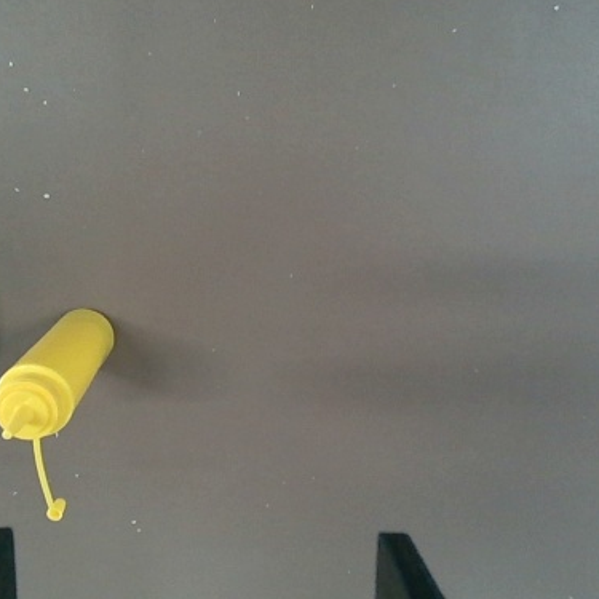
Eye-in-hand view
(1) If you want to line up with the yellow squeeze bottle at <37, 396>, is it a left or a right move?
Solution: left
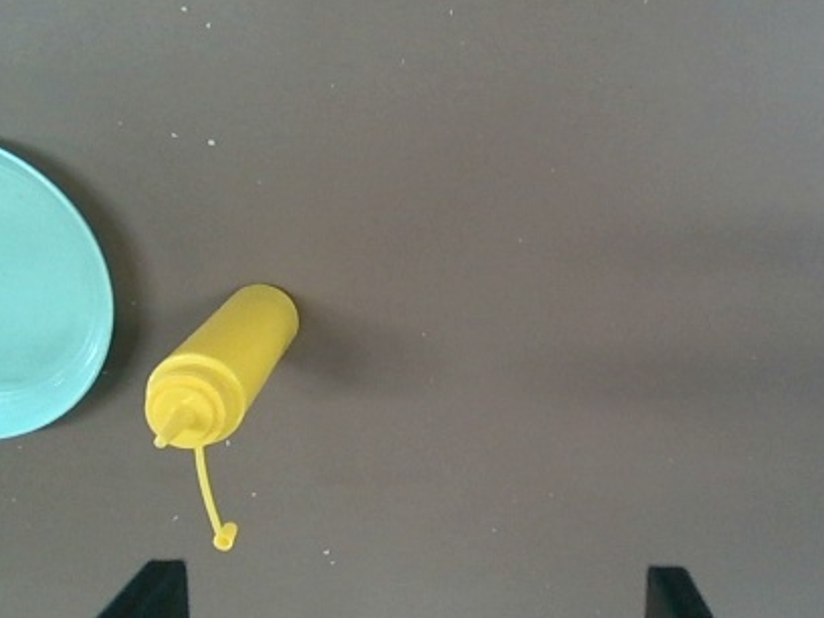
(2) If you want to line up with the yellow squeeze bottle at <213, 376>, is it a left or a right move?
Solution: left
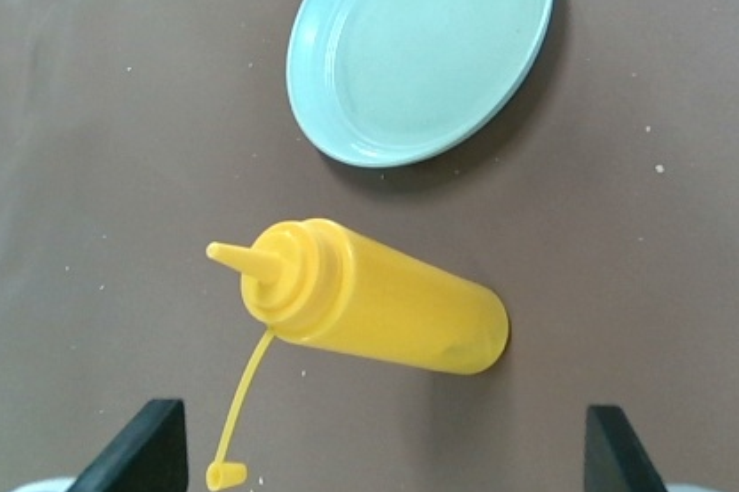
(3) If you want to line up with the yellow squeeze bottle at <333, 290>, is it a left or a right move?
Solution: left
